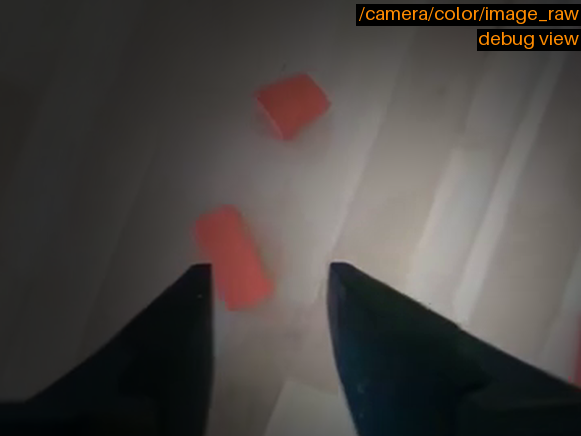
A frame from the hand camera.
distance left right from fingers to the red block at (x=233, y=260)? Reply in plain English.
Looks like 0.2 cm to the left.
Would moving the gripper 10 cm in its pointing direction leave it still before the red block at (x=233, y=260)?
Yep.
